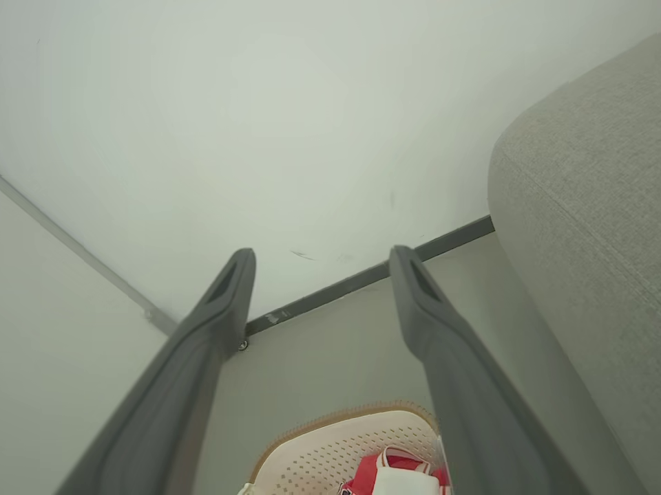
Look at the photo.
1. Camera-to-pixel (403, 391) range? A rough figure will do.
65 cm.
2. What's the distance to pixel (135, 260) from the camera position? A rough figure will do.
90 cm.
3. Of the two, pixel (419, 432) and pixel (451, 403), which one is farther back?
Pixel (419, 432).
